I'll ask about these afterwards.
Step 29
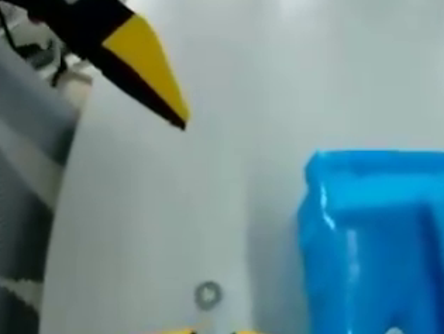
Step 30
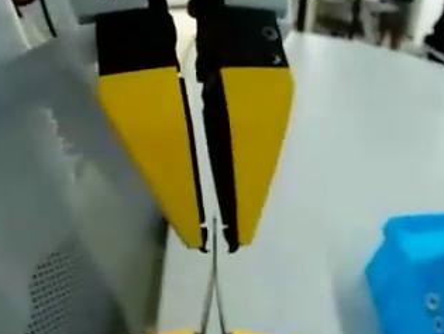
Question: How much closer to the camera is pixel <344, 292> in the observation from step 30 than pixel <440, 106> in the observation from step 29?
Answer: 2 inches

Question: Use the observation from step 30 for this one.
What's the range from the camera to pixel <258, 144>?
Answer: 3 inches

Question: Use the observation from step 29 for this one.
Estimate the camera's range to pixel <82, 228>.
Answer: 7 inches

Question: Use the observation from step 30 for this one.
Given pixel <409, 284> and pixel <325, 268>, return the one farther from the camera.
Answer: Pixel <325, 268>

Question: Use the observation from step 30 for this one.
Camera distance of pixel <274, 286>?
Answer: 8 inches

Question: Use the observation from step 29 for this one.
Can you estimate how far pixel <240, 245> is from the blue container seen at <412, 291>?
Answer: 5 inches

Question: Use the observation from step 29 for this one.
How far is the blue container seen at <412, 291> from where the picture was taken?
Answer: 6 inches

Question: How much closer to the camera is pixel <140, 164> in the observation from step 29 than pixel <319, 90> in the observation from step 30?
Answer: 9 inches

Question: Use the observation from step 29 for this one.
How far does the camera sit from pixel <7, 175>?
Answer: 7 inches

